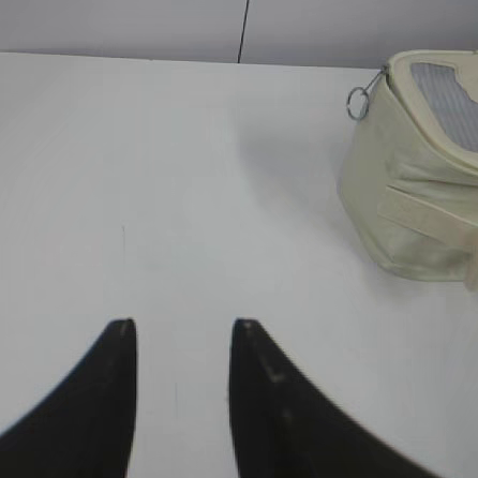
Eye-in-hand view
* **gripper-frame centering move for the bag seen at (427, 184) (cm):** 19.6 to the right and 5.5 down
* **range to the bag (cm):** 41.7
